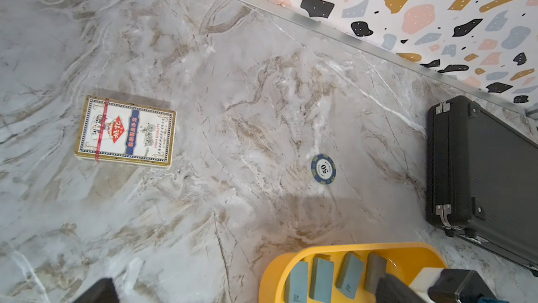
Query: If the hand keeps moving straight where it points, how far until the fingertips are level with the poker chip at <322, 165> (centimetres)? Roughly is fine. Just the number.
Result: 25
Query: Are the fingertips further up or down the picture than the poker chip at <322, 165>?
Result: down
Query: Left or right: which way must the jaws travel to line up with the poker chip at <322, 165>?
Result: right
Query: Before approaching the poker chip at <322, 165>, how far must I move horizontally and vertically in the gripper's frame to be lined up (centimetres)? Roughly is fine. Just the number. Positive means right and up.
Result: (10, -10)
